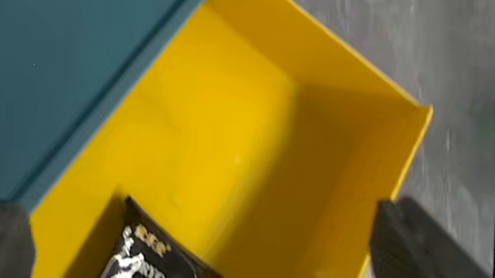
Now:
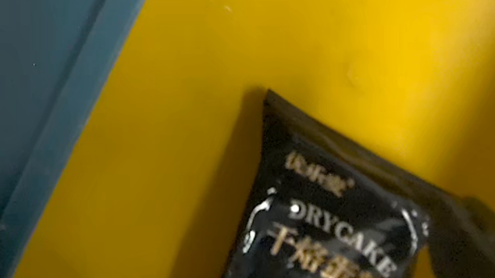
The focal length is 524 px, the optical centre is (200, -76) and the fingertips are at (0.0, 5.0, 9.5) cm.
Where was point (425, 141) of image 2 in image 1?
[206, 242]
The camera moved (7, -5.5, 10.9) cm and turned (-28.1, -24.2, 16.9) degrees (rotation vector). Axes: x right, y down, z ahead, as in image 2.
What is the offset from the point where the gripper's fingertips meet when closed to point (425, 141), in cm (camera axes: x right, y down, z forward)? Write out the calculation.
Match in image 1: (206, 242)
Lens distortion: small, but non-square pixels can throw off triangulation
Depth by eye ≈ 13.8 cm
Right of the camera ≈ 5.9 cm
Down from the camera ≈ 5.3 cm
Offset = (right, down, depth) - fingertips = (5.9, 5.3, 13.8) - (0.0, 5.0, 9.5) = (5.9, 0.3, 4.3) cm
If I closed now, would that point be between the fingertips? no
